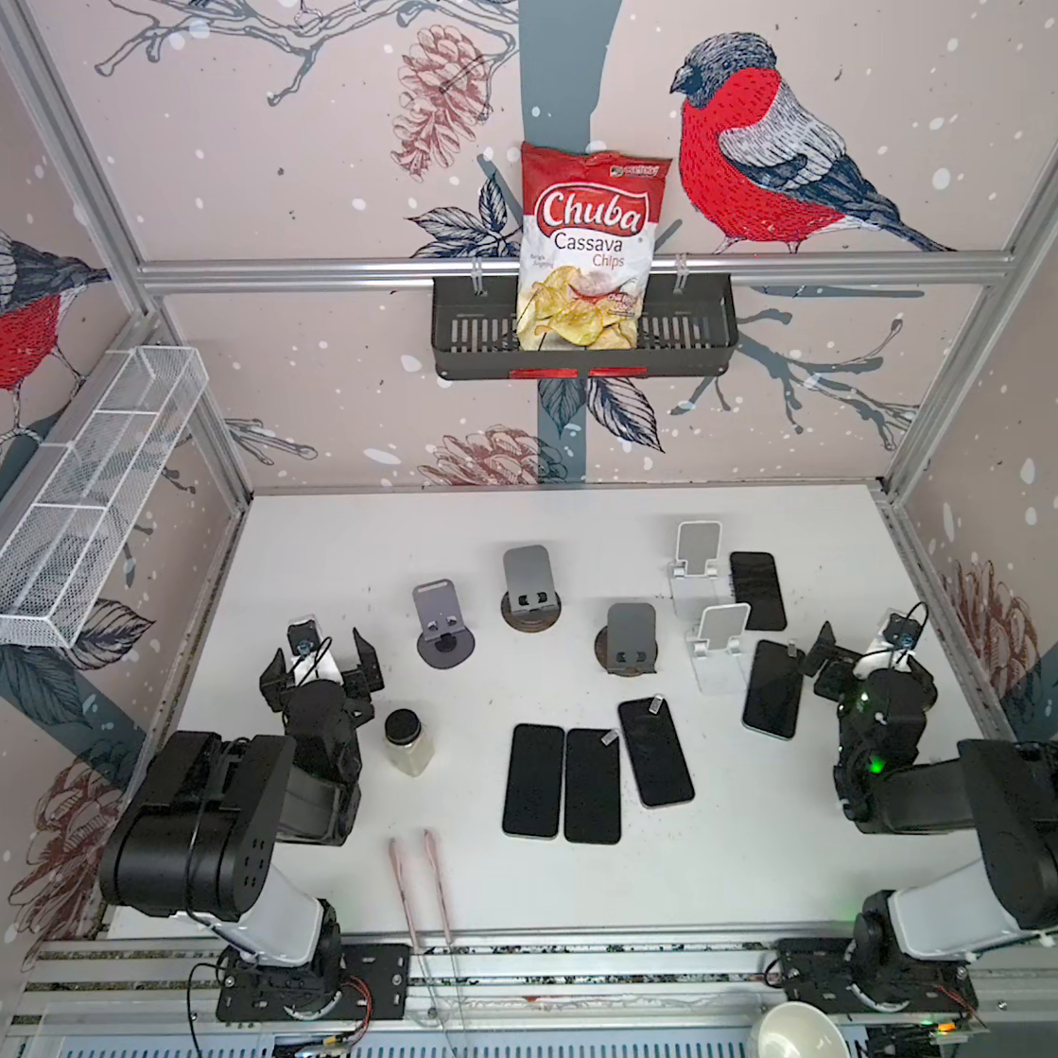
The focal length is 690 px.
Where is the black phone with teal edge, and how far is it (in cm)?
(767, 712), 95.0 cm
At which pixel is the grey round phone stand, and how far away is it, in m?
(445, 642), 1.024 m
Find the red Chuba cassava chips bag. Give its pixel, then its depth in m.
(581, 281), 0.874 m
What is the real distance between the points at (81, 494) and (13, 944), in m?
0.492
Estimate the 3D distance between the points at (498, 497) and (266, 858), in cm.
84.1
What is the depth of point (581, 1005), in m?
0.731
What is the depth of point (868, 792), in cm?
69.6
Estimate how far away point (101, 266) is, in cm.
90.5
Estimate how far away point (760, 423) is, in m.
1.193
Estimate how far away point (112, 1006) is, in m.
0.738
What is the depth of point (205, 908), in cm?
45.1
